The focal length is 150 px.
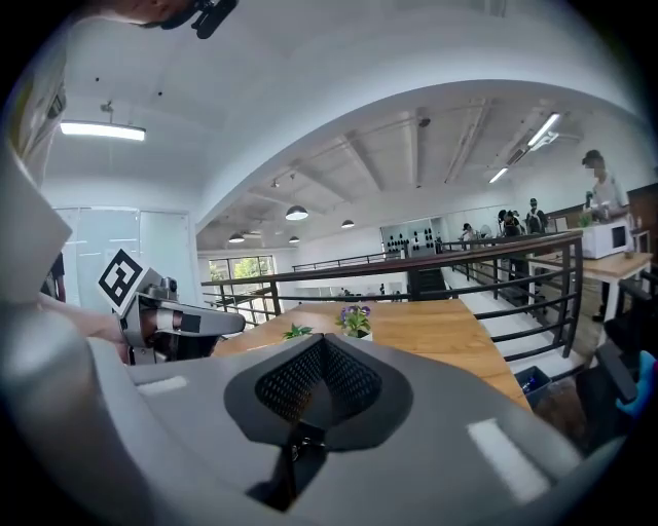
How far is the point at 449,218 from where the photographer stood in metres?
4.46

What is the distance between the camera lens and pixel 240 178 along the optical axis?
5.275 ft

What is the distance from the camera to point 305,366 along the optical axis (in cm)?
8.0

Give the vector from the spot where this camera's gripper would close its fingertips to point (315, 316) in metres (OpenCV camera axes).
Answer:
(-0.064, 0.259, 0.703)

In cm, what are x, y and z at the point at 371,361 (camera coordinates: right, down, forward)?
(2.2, 5.1, 6.9)

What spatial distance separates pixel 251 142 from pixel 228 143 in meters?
0.60

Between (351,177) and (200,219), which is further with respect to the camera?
(351,177)

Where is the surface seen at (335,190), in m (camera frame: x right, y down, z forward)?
(0.243, -2.243, 4.837)

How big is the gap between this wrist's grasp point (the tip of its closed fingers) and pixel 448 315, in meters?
0.69

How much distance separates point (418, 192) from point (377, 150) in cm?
246.5

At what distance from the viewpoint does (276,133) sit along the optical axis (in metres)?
1.27

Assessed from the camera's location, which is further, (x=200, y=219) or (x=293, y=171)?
(x=293, y=171)

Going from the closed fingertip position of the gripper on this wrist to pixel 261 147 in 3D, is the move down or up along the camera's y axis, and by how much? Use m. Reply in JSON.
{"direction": "up", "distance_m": 1.255}

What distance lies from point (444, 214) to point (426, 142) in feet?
8.76

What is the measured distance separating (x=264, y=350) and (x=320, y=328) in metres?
0.64

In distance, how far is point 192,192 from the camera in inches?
83.30

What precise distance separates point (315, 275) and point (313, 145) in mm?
1192

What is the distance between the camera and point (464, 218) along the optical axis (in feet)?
13.63

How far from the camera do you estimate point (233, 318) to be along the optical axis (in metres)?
0.16

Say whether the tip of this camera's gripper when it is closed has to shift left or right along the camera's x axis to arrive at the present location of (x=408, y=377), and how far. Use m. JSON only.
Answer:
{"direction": "right", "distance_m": 0.041}

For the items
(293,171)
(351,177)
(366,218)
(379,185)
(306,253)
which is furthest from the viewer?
(306,253)

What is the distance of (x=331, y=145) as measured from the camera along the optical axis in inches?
117.85

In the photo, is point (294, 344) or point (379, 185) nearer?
point (294, 344)

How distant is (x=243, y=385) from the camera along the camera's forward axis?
4.7 cm

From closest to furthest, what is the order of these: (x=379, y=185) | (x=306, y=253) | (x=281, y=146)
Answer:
(x=281, y=146)
(x=379, y=185)
(x=306, y=253)

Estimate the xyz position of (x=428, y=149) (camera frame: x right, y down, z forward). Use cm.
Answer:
(252.1, -277.2, 304.7)

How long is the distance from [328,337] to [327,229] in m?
6.19
